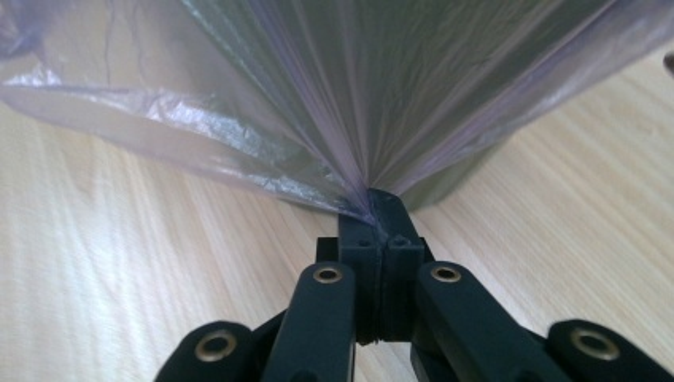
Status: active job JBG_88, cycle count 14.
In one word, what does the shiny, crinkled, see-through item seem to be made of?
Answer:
plastic
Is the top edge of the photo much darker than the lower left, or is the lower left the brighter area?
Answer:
the lower left is brighter
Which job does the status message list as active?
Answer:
JBG_88
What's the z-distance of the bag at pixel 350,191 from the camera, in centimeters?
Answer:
12.0 centimetres
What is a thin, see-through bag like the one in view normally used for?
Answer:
holding or carrying things
